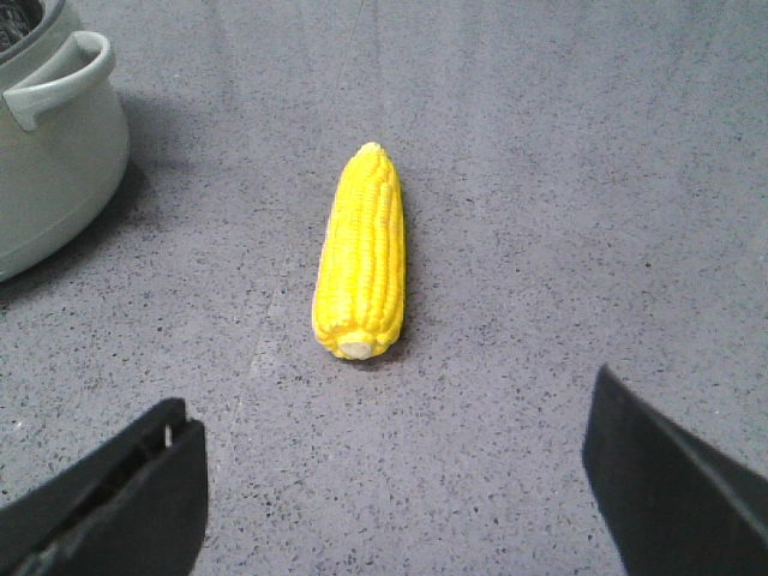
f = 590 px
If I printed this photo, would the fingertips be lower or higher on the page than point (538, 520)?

The fingertips are higher in the photo.

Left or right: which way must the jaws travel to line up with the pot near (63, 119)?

From what I can see, left.

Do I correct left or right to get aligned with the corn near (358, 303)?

Confirmed: left.

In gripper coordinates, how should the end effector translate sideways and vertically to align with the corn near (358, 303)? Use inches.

Shift 0.6 in to the left and 2.1 in down.

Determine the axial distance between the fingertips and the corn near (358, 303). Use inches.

7.5 in in the pointing direction.

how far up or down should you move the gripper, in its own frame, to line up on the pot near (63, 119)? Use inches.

The up/down move of the end effector in its own frame that lines it up with the pot near (63, 119) is 1.3 in up.

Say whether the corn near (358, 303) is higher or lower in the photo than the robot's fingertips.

In the photo, the corn near (358, 303) appears higher than the robot's fingertips.

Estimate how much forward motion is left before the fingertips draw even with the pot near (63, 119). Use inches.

10.2 in along the approach axis.

